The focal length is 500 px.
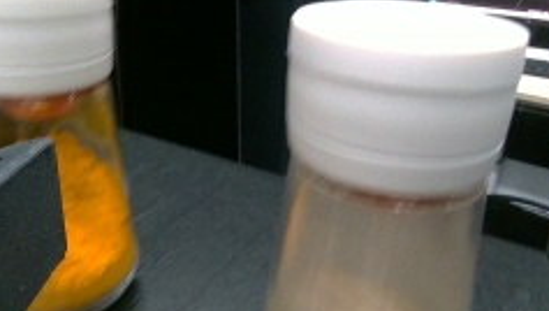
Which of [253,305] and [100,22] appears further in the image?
[253,305]

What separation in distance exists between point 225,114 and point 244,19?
1.323 ft

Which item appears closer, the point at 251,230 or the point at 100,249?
the point at 100,249

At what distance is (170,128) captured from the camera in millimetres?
1463

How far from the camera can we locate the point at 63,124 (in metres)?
0.17

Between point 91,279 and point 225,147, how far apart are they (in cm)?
119.9

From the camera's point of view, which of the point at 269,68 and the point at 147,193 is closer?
the point at 147,193

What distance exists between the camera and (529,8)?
1.57 metres

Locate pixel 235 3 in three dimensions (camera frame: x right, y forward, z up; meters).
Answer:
(-0.097, 1.205, 0.371)

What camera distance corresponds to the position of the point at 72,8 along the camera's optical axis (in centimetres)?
15.4

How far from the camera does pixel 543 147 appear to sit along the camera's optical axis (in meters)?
1.70

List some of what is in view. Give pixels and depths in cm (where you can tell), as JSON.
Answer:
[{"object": "smooth white lid", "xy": [406, 91]}, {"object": "pale jar", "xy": [390, 226]}, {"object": "orange jar", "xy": [93, 212], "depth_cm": 18.9}]

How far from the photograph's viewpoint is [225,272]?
0.24 meters

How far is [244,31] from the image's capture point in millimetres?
1596

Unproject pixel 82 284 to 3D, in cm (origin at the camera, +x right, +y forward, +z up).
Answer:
(-7.5, 19.6, -5.0)

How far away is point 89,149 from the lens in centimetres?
18.1

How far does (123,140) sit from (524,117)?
164.6cm

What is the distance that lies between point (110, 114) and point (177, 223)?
0.10m
